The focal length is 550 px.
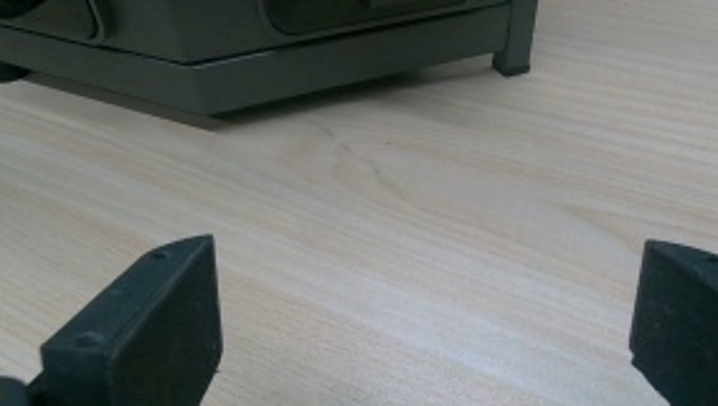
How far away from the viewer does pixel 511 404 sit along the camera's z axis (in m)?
0.125

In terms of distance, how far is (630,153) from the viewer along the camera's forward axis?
193 millimetres

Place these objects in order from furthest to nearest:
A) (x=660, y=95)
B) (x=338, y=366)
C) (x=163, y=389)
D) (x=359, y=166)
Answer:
(x=660, y=95) → (x=359, y=166) → (x=338, y=366) → (x=163, y=389)

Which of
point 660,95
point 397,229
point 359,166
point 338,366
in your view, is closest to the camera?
point 338,366

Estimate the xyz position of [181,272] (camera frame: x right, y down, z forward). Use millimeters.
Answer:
(-26, 10, 82)

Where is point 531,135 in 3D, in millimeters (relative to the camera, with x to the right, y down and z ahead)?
(64, -25, 205)

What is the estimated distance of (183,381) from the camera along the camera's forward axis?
0.081m

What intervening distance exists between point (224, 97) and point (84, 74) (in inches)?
2.65

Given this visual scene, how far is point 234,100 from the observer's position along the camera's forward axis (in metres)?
0.207

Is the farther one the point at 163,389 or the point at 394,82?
the point at 394,82

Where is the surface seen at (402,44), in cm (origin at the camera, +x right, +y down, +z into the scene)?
(1.7, -6.0, 21.3)

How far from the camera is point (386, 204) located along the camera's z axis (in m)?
0.182

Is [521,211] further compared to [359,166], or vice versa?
[359,166]

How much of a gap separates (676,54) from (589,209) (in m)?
0.122

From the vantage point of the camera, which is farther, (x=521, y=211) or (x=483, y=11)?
(x=483, y=11)

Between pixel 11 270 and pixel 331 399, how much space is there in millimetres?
111

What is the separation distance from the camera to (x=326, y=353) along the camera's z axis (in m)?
0.139

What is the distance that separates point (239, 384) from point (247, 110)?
130 mm

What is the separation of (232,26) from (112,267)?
0.288ft

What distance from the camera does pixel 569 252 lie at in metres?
0.160

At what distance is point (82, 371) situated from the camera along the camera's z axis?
6.2cm

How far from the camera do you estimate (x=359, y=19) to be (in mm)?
199

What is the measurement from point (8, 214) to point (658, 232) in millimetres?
213
